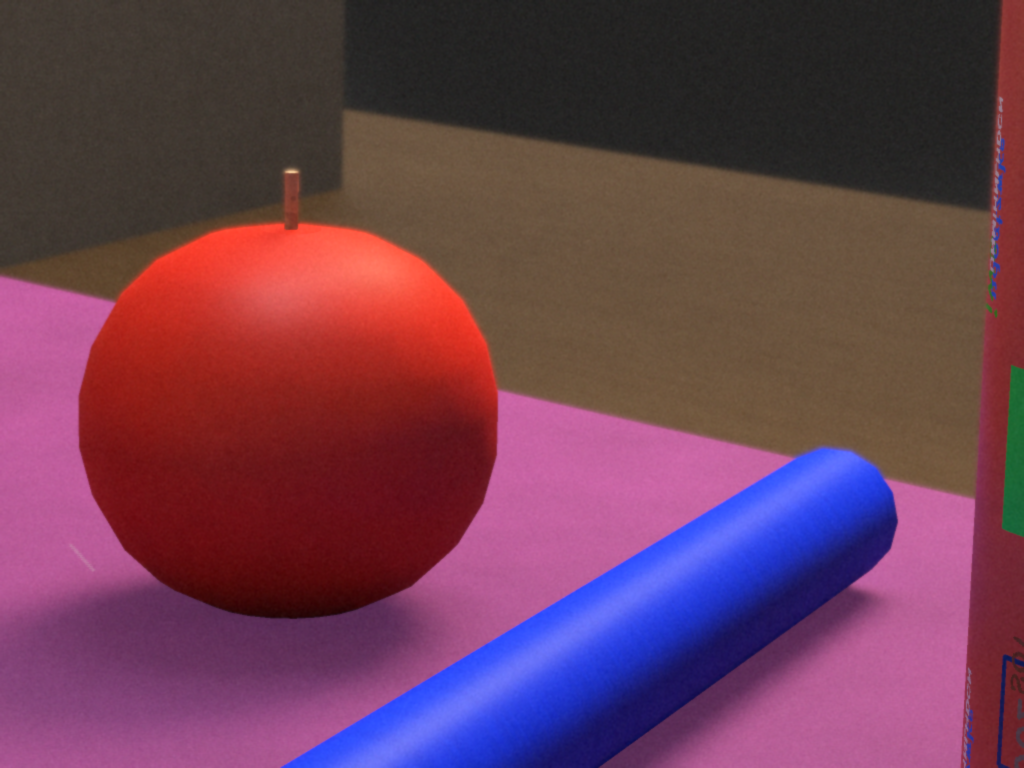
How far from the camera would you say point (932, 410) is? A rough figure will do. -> 4352 millimeters
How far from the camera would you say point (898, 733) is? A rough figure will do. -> 538 millimeters
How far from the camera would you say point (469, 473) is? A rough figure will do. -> 577 millimeters
